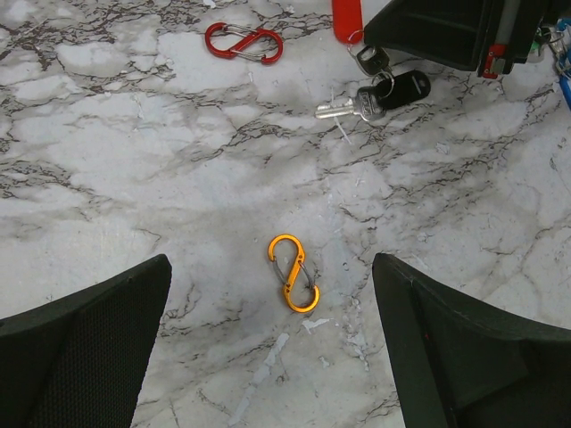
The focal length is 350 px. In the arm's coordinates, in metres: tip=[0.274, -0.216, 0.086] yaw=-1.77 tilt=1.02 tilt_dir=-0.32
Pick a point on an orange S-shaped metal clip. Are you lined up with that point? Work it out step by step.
Orange S-shaped metal clip: pixel (298, 265)
Where the gripper would land if it went straight down: (253, 263)
Error right in the picture ≈ 0.028 m
Error up in the picture ≈ -0.002 m
Picture right, in the arm's axes = (cos(yaw), sin(yaw)) = (cos(-1.77), sin(-1.77)) = (-0.198, -0.980)
Picture up, in the arm's axes = (-sin(yaw), cos(yaw)) = (0.980, -0.198)
Move = error right * picture right + error up * picture up = 0.028 * (-0.198, -0.980) + (-0.002) * (0.980, -0.198) = (-0.008, -0.027) m
New position = tip + move = (0.274, -0.216) + (-0.008, -0.027) = (0.266, -0.243) m
Distance to move = sqrt((-0.008)^2 + (-0.027)^2) = 0.028 m
Lined up (within 0.02 m)? 0.028 >= 0.02, so no
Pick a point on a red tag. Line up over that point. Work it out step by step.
Red tag: pixel (348, 15)
Where the gripper would land if it went straight down: (253, 263)
Error right in the picture ≈ 0.066 m
Error up in the picture ≈ 0.174 m
Picture right, in the arm's axes = (cos(yaw), sin(yaw)) = (cos(-1.77), sin(-1.77)) = (-0.198, -0.980)
Picture up, in the arm's axes = (-sin(yaw), cos(yaw)) = (0.980, -0.198)
Move = error right * picture right + error up * picture up = 0.066 * (-0.198, -0.980) + 0.174 * (0.980, -0.198) = (0.157, -0.099) m
New position = tip + move = (0.274, -0.216) + (0.157, -0.099) = (0.431, -0.315) m
Distance to move = sqrt(0.157^2 + (-0.099)^2) = 0.186 m
Lined up already (within 0.02 m)? 0.186 >= 0.02, so no
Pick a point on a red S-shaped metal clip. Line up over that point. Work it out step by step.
Red S-shaped metal clip: pixel (248, 35)
Where the gripper would land if it went straight down: (253, 263)
Error right in the picture ≈ -0.005 m
Error up in the picture ≈ 0.150 m
Picture right, in the arm's axes = (cos(yaw), sin(yaw)) = (cos(-1.77), sin(-1.77)) = (-0.198, -0.980)
Picture up, in the arm's axes = (-sin(yaw), cos(yaw)) = (0.980, -0.198)
Move = error right * picture right + error up * picture up = -0.005 * (-0.198, -0.980) + 0.150 * (0.980, -0.198) = (0.148, -0.025) m
New position = tip + move = (0.274, -0.216) + (0.148, -0.025) = (0.422, -0.241) m
Distance to move = sqrt(0.148^2 + (-0.025)^2) = 0.150 m
Lined up already (within 0.02 m)? 0.150 >= 0.02, so no
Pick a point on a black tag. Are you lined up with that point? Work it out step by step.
Black tag: pixel (411, 88)
Where the gripper would land if it went straight down: (253, 263)
Error right in the picture ≈ 0.114 m
Error up in the picture ≈ 0.125 m
Picture right, in the arm's axes = (cos(yaw), sin(yaw)) = (cos(-1.77), sin(-1.77)) = (-0.198, -0.980)
Picture up, in the arm's axes = (-sin(yaw), cos(yaw)) = (0.980, -0.198)
Move = error right * picture right + error up * picture up = 0.114 * (-0.198, -0.980) + 0.125 * (0.980, -0.198) = (0.100, -0.136) m
New position = tip + move = (0.274, -0.216) + (0.100, -0.136) = (0.374, -0.352) m
Distance to move = sqrt(0.100^2 + (-0.136)^2) = 0.169 m
Lined up (within 0.02 m)? 0.169 >= 0.02, so no
